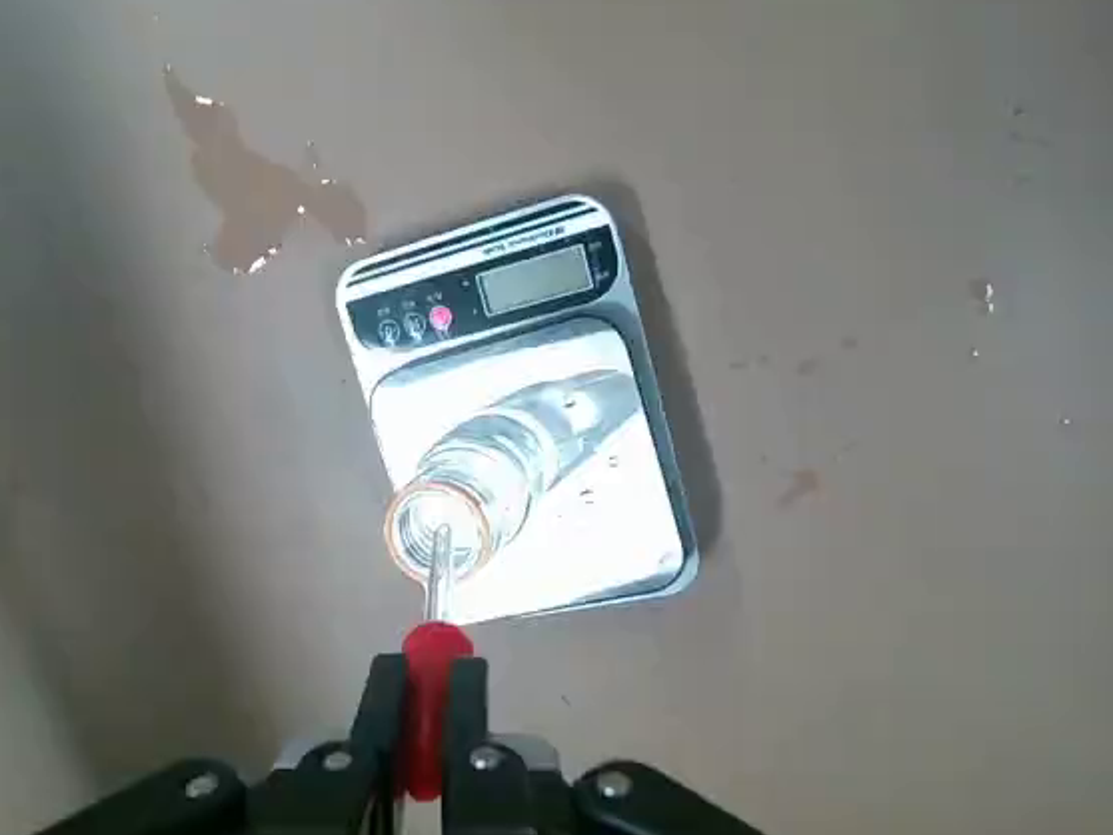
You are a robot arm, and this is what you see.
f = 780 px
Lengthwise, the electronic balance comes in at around twenty centimetres.
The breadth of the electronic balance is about fourteen centimetres.
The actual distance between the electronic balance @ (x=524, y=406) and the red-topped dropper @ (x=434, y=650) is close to twenty-three centimetres.
